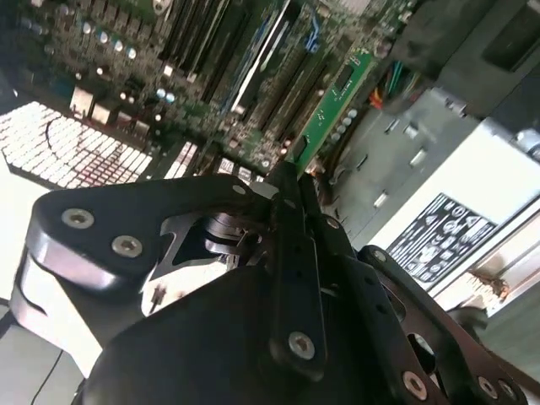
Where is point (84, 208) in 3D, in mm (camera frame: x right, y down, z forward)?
(-43, 2, 77)

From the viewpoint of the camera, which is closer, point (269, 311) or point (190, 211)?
point (269, 311)

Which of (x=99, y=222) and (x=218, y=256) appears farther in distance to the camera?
(x=218, y=256)

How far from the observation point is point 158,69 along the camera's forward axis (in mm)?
313

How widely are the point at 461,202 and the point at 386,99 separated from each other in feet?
0.34

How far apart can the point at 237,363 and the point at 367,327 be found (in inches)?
1.27

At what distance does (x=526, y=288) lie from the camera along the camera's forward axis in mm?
468

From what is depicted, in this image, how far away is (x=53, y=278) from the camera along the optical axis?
2.77 inches

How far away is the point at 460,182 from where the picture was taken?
7.99 inches

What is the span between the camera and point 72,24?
293 mm

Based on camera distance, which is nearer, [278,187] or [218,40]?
[278,187]

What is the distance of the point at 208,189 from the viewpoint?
0.11 m

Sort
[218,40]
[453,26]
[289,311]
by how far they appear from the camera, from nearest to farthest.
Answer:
[289,311]
[453,26]
[218,40]

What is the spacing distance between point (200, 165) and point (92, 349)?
24.2 centimetres

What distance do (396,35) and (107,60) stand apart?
0.865 ft

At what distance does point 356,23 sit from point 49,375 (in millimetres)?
1796

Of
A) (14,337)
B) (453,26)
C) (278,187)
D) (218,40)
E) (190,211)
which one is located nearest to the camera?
(190,211)

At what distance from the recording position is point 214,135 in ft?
1.12

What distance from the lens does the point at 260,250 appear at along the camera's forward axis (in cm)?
10.8

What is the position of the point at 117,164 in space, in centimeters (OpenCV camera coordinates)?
(-13.0, -3.1, 28.6)

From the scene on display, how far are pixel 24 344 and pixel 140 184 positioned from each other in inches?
70.94

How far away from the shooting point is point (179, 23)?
11.31 inches

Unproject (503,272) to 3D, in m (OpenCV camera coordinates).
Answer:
(0.320, 0.100, 0.451)
